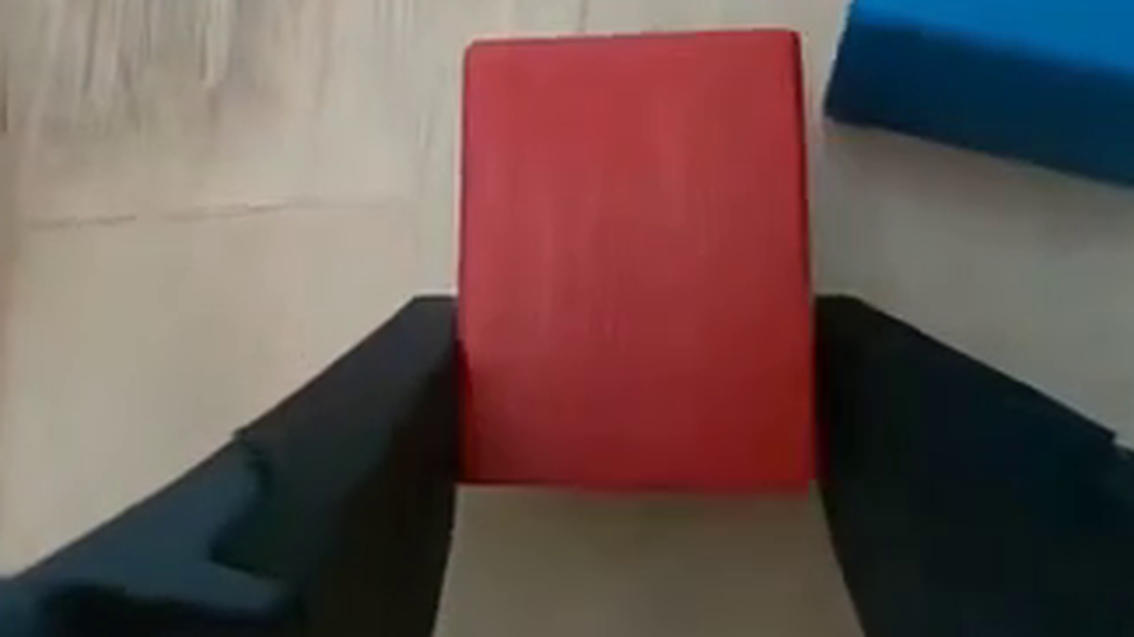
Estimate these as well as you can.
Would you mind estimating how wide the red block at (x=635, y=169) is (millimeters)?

28mm

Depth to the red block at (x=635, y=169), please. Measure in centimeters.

9.4cm

